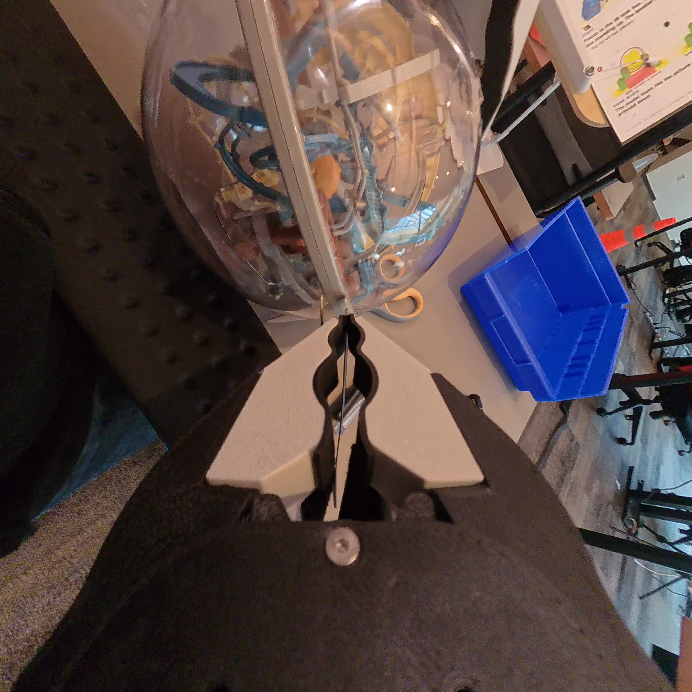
Prompt: Can you tell how far point <243, 396> is from the camera?
Response: Around 3.4 inches

Prompt: What distance is point <225, 129> from the camera at?
Response: Around 4.7 inches

Prompt: Camera-to-point <603, 631> range?
Response: Around 1.7 inches

